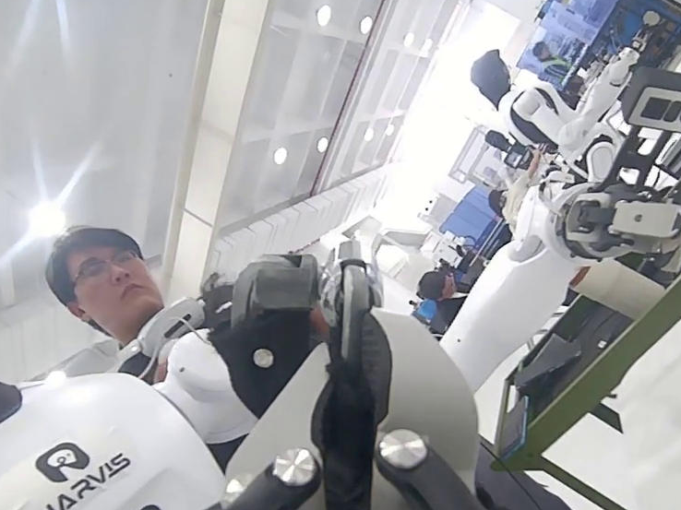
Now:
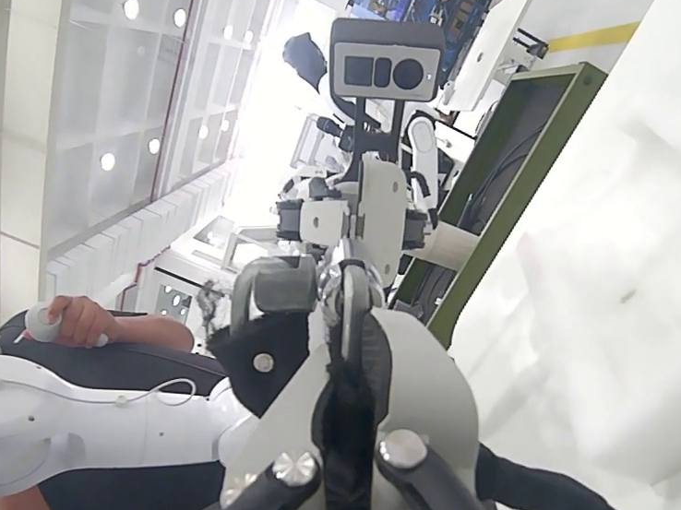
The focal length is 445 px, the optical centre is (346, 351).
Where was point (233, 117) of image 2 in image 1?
[399, 122]
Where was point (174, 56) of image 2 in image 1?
[355, 61]
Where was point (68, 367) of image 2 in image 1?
hidden
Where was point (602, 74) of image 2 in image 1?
out of view
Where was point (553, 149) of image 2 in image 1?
out of view
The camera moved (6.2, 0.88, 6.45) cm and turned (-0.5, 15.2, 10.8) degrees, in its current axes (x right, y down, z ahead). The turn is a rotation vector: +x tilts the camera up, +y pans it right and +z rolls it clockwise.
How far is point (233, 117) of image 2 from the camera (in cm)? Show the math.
Same point in image 1: (399, 122)
Lens distortion: small
Corrected for the turn = (399, 122) rotated by (0.5, -15.2, -10.8) degrees = (235, 118)
Disparity in x = 235 - 233 = 2 px, too small to triangulate
Depth by eye ~ 651.5 cm
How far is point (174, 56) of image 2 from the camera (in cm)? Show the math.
Same point in image 1: (355, 61)
Lens distortion: too large to triangulate
Depth by eye ~ 589.7 cm
